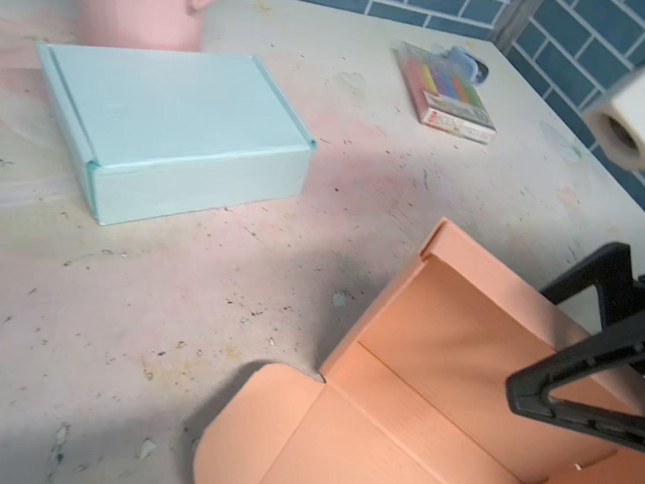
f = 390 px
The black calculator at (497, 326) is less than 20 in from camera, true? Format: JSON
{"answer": null}
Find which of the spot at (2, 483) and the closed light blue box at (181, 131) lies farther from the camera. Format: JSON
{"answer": "closed light blue box at (181, 131)"}
